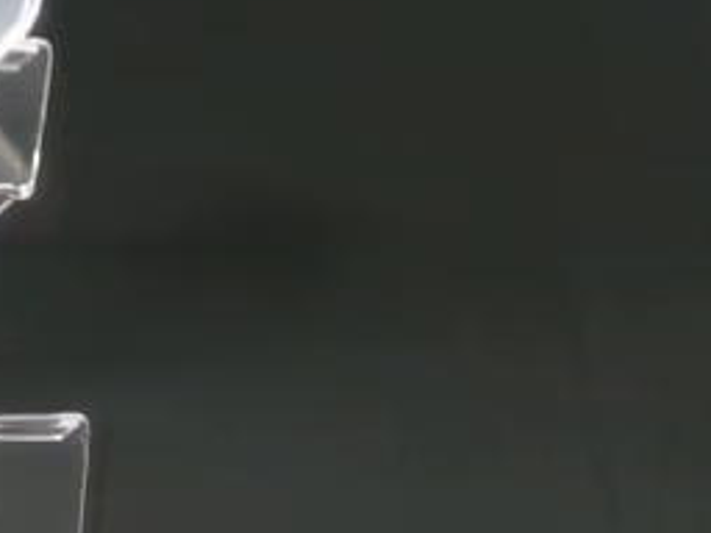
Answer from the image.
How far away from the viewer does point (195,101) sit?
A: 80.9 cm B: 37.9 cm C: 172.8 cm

A

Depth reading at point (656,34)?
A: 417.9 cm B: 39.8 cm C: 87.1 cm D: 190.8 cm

C

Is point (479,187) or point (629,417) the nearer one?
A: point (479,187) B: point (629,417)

B

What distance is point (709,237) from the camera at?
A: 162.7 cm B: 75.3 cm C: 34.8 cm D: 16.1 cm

B

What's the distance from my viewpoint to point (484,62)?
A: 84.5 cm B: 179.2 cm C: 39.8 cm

A

